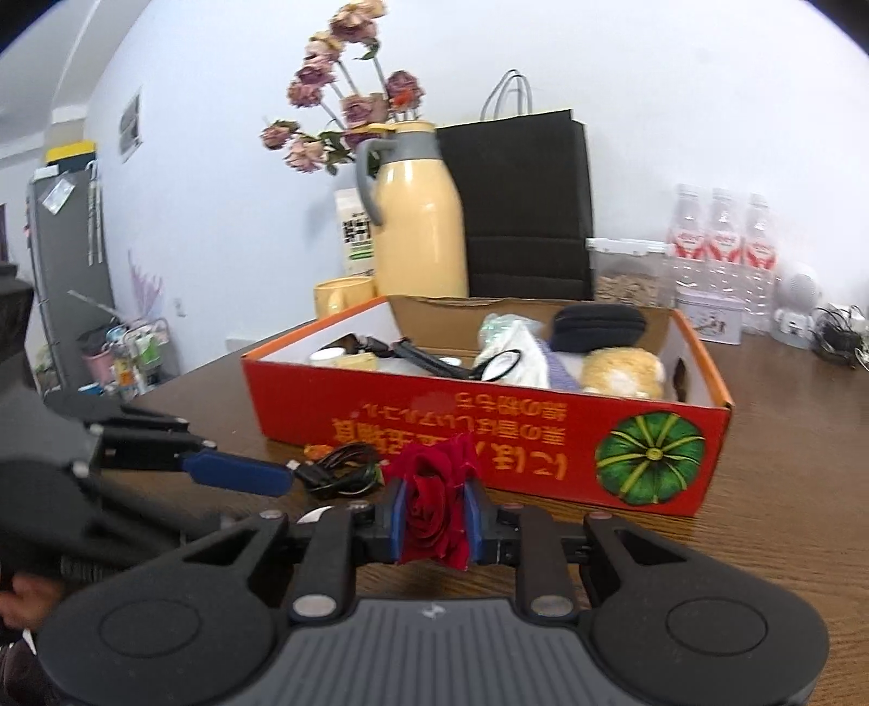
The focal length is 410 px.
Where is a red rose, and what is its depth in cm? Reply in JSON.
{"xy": [435, 500], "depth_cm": 13.5}
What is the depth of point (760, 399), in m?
0.30
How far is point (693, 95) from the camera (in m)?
0.41
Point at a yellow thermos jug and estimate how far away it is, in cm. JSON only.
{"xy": [419, 218], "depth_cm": 51.4}
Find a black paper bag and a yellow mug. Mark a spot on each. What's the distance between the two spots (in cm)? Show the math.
Black paper bag: pixel (522, 207), depth ≈ 56.3 cm
Yellow mug: pixel (342, 296), depth ≈ 54.0 cm
Offset in the image plane ≈ 30.2 cm
Depth offset = 56.3 - 54.0 = 2.3 cm
Total distance = √(offset in the image plane² + depth offset²) = √(30.2² + 2.3²) = 30.3 cm
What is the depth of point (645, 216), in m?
0.56
